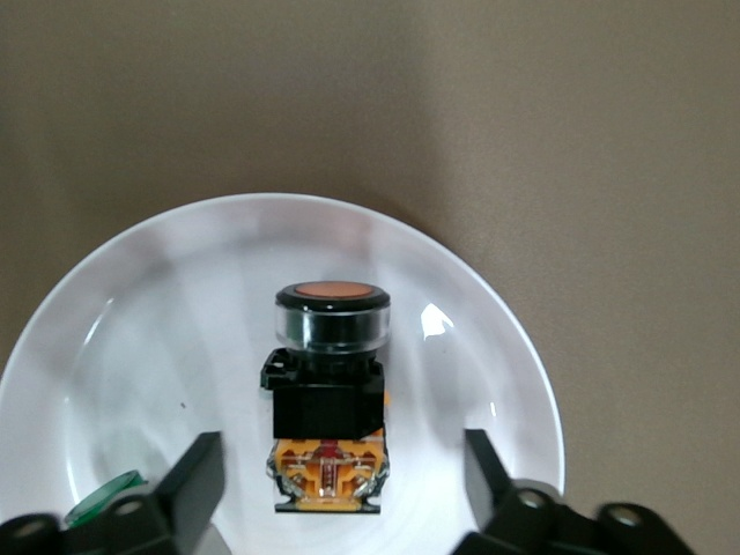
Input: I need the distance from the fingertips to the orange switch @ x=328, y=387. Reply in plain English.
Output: Straight-line range from the fingertips to the orange switch @ x=328, y=387: 0.050 metres.
